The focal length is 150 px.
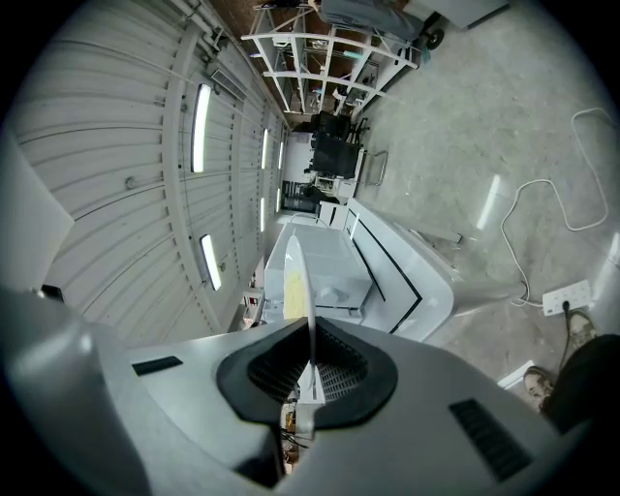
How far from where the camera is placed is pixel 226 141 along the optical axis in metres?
2.456

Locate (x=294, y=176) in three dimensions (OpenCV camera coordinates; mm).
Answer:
(-610, -2301, 4500)

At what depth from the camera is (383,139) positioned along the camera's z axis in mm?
1774

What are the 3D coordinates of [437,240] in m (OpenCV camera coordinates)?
(0.894, -0.047, 0.868)

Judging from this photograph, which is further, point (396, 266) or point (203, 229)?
point (203, 229)

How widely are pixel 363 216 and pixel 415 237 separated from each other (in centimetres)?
22.5

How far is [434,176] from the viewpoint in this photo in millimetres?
906

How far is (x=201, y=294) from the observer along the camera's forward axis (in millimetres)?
2295

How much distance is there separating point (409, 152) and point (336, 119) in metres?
2.091

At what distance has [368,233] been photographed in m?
0.404

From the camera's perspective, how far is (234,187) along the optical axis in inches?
126.20

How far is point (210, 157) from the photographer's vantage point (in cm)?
214.5

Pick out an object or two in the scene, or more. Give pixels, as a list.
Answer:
- plate (301, 276)

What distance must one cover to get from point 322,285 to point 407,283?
166 mm

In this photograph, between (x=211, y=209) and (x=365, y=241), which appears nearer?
(x=365, y=241)

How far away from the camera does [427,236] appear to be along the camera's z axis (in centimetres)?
93.8

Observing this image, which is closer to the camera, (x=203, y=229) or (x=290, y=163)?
(x=203, y=229)

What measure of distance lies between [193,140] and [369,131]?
286.9 cm
